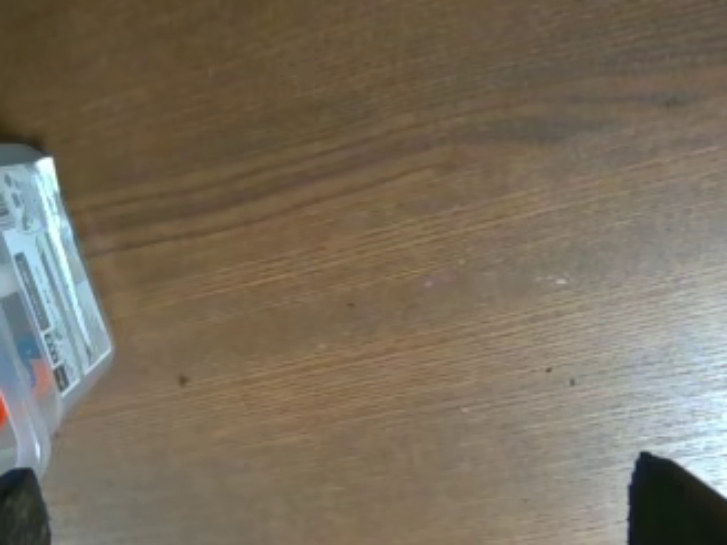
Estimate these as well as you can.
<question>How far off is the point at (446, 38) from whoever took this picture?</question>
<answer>About 294 mm</answer>
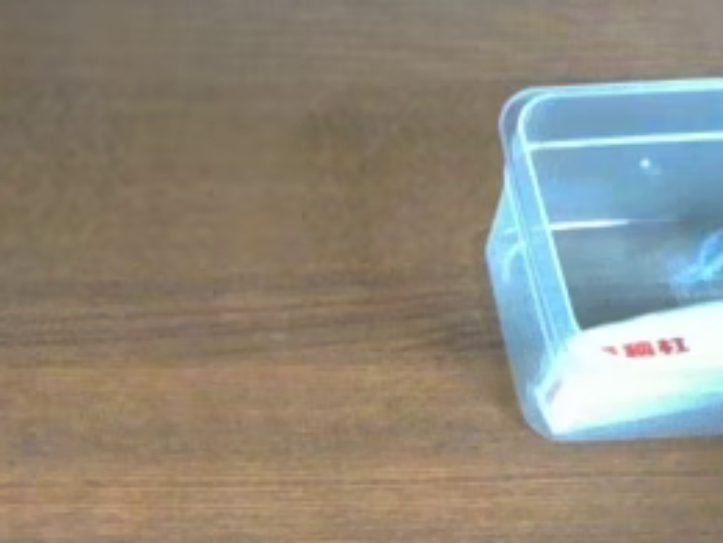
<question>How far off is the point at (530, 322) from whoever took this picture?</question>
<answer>About 389 mm</answer>
